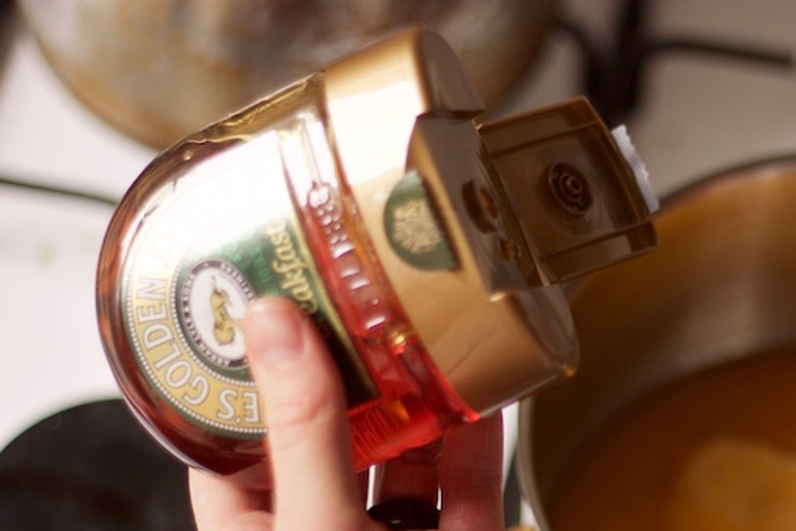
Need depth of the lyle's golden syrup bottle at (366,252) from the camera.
The lyle's golden syrup bottle at (366,252) sits about 44.9 centimetres away.
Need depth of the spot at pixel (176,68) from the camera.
The spot at pixel (176,68) sits about 62.6 centimetres away.
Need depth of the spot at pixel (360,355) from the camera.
The spot at pixel (360,355) sits about 45.8 centimetres away.
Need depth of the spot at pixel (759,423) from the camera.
The spot at pixel (759,423) sits about 67.8 centimetres away.
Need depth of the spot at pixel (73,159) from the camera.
The spot at pixel (73,159) sits about 66.4 centimetres away.
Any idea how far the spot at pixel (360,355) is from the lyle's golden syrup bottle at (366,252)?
Estimated: 2.4 centimetres.
